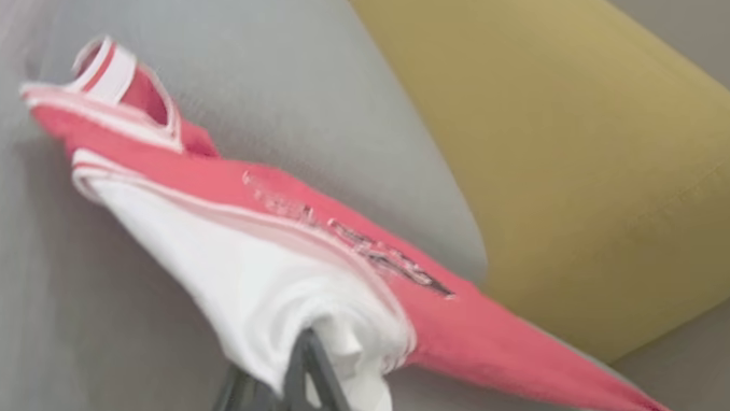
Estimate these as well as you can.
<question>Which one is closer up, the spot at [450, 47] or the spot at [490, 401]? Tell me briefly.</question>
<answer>Going with the spot at [490, 401].</answer>
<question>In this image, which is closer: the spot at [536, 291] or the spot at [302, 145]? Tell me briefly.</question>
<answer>Should be the spot at [302, 145].</answer>
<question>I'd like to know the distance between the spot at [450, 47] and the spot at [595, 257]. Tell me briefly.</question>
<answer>20.8 inches or so.</answer>
